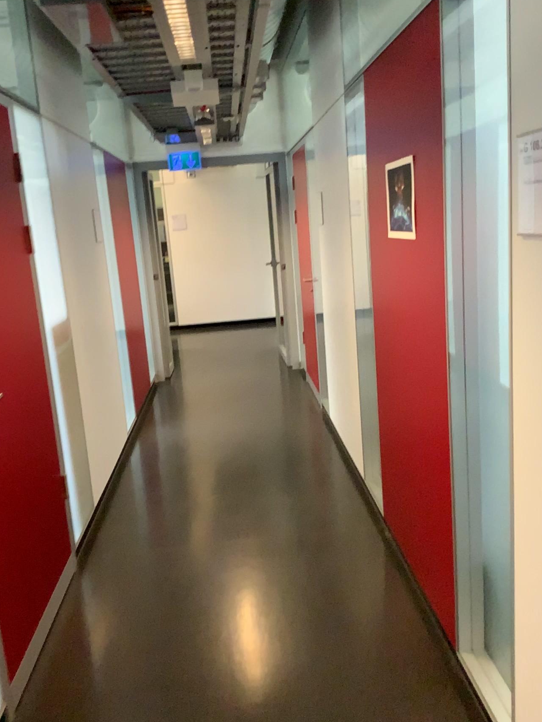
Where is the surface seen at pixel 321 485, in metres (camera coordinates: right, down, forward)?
(0.30, 0.73, 3.98)

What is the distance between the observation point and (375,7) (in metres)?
3.35

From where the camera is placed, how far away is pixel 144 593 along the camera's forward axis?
9.73 feet

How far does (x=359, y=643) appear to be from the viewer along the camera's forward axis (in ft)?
8.24

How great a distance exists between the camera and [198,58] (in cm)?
279

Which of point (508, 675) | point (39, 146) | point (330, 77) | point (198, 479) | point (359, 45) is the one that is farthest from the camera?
point (198, 479)

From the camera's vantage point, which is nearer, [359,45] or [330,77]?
[359,45]

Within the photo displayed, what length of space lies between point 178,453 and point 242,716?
259 cm

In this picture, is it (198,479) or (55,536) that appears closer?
(55,536)

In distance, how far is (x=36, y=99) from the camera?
10.9ft

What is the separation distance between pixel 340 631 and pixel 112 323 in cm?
263

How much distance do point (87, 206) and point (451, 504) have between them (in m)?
2.99

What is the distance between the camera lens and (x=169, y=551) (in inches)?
131

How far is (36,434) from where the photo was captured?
2792 mm

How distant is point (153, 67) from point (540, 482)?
2.63m

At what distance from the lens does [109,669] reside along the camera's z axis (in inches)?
96.2

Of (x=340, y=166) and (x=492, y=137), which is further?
(x=340, y=166)

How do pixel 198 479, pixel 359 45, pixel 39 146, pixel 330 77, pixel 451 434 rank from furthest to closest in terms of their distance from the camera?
pixel 198 479 > pixel 330 77 > pixel 359 45 > pixel 39 146 > pixel 451 434

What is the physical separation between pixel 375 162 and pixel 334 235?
4.79 ft

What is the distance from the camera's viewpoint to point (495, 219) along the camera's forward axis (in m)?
1.80

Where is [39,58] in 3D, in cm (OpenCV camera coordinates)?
(-120, -158, 346)

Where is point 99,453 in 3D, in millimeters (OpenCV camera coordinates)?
(-1006, 546, 3971)

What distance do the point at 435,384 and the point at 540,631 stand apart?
0.86 meters
